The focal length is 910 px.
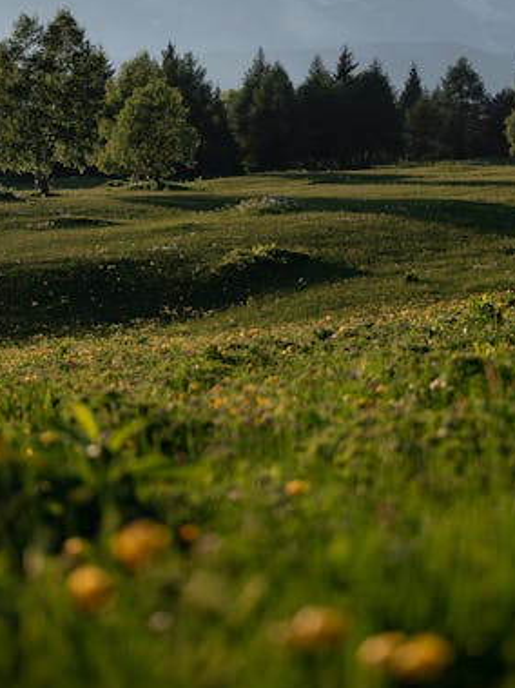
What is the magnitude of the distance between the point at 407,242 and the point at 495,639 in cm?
3353

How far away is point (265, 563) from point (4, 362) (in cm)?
1404

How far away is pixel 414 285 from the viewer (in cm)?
2863

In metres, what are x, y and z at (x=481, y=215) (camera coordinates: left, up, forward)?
(-9.93, 5.77, 41.06)

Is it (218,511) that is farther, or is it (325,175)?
(325,175)

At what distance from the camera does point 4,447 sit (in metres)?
4.53

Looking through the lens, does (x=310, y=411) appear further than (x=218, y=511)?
Yes

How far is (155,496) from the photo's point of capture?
184 inches

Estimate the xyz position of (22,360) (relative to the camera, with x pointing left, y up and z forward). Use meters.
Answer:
(4.37, -0.31, 16.78)

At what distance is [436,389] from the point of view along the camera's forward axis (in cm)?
794

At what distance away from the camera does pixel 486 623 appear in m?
2.87

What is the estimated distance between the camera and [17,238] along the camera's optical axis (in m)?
37.7

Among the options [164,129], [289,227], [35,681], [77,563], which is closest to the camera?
[35,681]

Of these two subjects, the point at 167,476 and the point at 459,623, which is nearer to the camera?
the point at 459,623

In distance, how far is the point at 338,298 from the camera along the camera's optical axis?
27.5 meters

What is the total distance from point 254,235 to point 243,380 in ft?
89.2

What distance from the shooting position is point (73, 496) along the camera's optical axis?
437cm

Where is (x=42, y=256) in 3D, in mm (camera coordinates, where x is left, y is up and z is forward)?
(7840, 3155, 32624)

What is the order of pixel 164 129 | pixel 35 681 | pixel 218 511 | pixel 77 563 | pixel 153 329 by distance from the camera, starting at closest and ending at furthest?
pixel 35 681 → pixel 77 563 → pixel 218 511 → pixel 153 329 → pixel 164 129

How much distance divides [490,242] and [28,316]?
18246mm

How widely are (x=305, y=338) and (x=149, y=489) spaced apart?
35.3 ft

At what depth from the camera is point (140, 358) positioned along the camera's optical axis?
1469 centimetres

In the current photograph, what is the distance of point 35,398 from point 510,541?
19.7 ft
